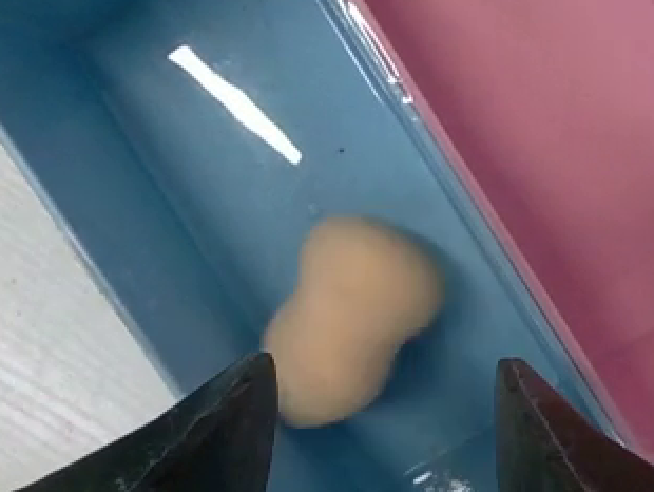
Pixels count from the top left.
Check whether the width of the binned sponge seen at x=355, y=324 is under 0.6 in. Nope
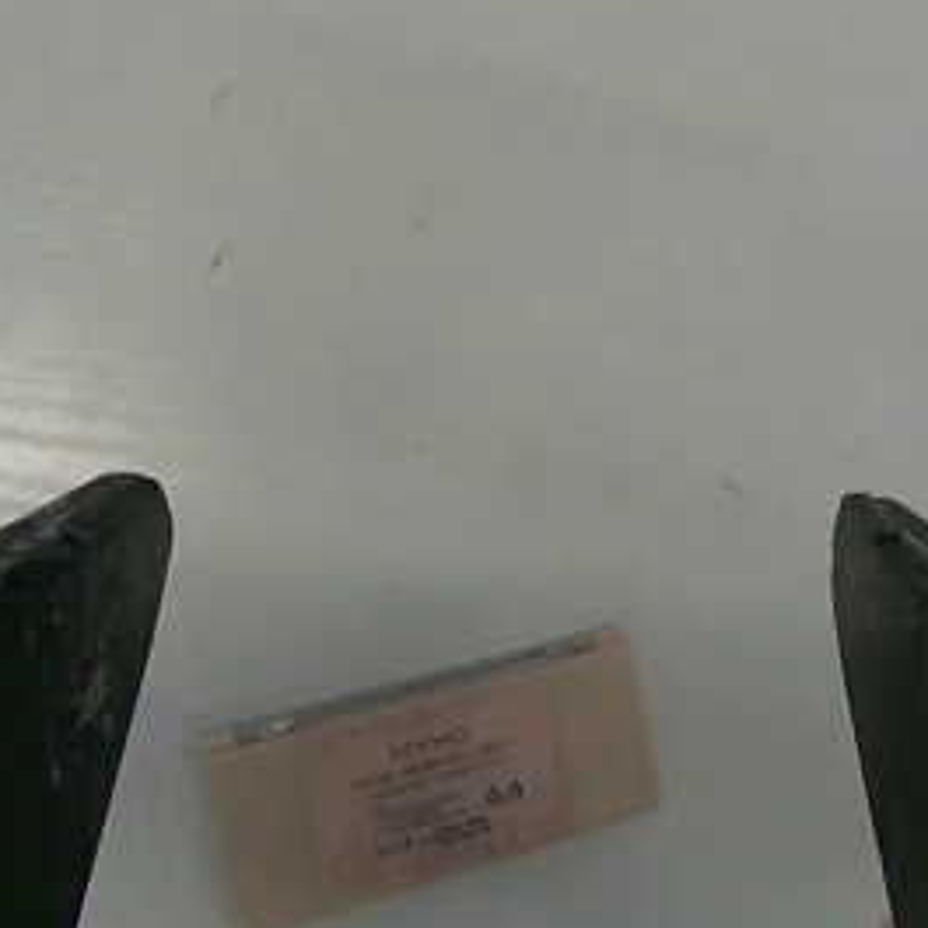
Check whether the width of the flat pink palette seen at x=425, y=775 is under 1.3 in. Nope
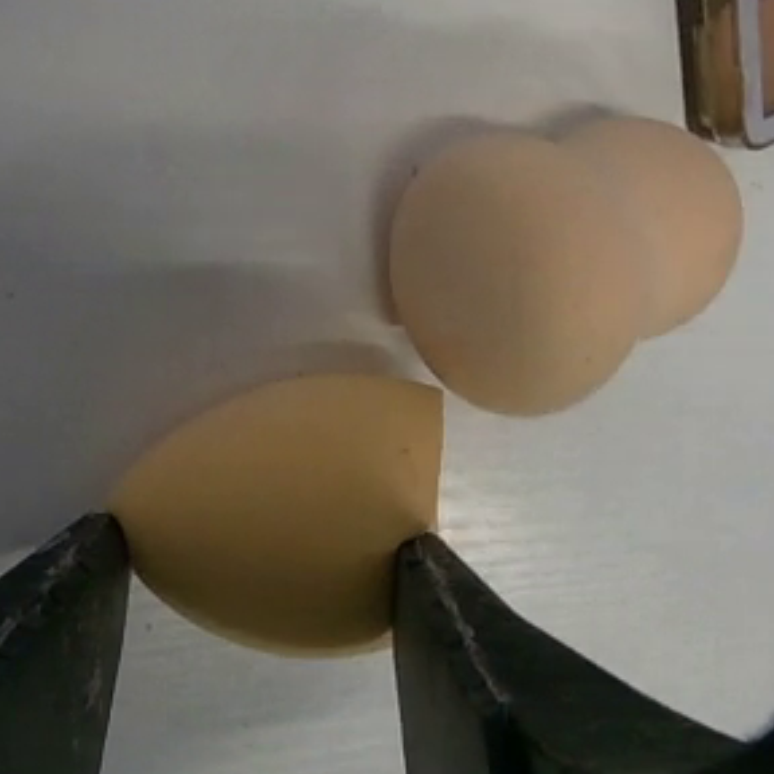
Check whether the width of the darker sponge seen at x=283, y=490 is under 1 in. Nope
